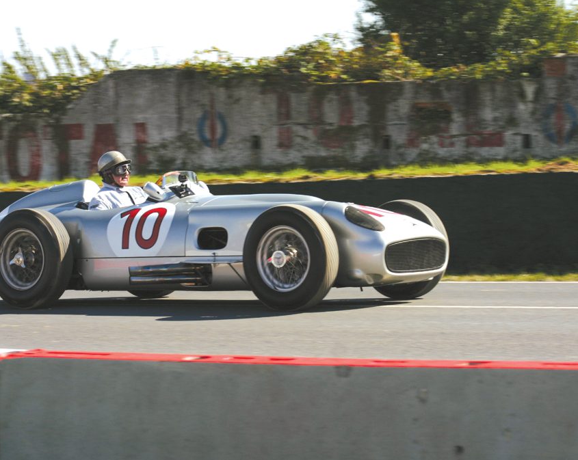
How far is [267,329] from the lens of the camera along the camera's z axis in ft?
39.6

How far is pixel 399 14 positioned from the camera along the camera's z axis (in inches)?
2439

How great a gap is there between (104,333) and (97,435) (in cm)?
635

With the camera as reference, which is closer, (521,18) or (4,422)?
(4,422)

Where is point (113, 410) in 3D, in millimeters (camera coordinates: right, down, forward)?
(-623, 640, 6015)

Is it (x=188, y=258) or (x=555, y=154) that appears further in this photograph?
(x=555, y=154)

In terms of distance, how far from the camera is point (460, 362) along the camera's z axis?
18.3 ft

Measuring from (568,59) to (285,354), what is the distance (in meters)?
28.1

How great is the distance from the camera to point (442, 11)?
197 ft

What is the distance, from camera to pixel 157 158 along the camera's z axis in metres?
40.4

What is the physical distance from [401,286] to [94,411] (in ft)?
32.1

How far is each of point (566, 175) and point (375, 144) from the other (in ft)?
53.1

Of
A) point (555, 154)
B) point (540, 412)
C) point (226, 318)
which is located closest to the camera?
point (540, 412)

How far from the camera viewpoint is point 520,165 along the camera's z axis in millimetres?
30497

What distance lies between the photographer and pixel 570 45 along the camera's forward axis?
41.9m

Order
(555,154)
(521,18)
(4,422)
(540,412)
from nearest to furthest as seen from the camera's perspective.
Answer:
(540,412), (4,422), (555,154), (521,18)

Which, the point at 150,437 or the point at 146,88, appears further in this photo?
the point at 146,88

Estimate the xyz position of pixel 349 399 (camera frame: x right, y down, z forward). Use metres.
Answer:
(0.20, 0.56, 5.57)

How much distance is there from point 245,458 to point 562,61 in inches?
1274

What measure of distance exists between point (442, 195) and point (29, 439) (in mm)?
16731

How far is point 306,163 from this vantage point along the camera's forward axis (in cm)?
3837

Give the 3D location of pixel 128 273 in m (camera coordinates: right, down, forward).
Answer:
(-1.39, 0.38, 14.66)

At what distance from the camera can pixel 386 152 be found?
37.8 m
